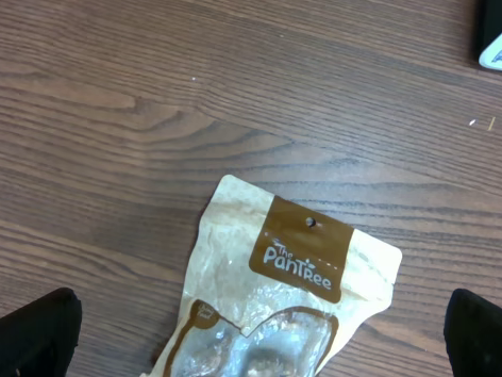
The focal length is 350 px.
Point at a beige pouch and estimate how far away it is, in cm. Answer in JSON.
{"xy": [291, 275], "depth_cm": 24.7}
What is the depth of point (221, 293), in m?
0.25
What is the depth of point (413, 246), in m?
0.28
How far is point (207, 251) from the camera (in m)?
0.26
